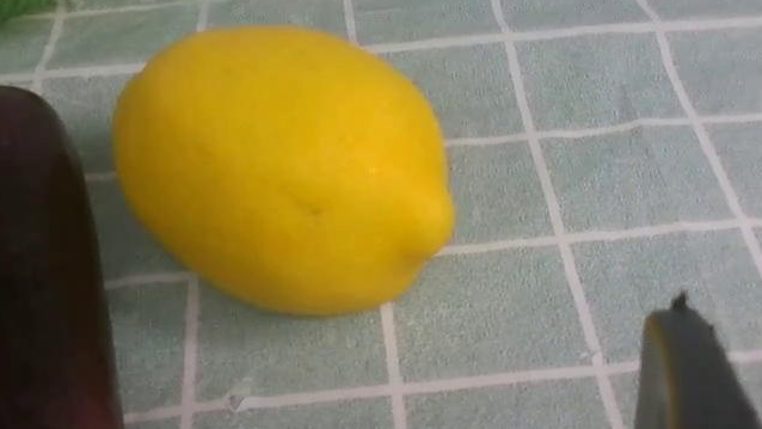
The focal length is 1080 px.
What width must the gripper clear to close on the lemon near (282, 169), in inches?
Approx. 3.1 in.
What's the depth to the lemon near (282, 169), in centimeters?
Approx. 23.2 cm.
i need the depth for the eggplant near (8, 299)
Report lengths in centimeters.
Approx. 21.6 cm.
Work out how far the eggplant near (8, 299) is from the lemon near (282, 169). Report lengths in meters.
Approx. 0.061 m.
